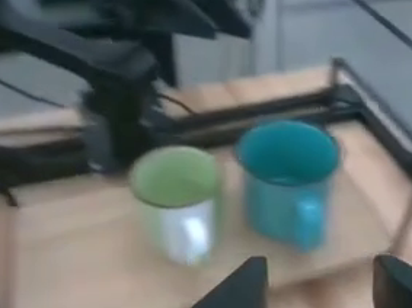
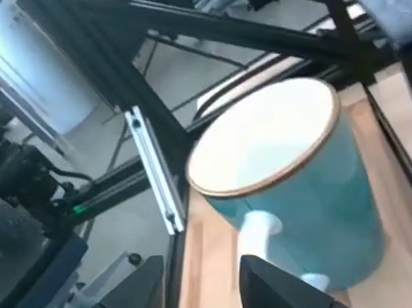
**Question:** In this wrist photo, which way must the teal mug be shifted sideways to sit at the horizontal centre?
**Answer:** Left.

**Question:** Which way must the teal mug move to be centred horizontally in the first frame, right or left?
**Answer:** Left.

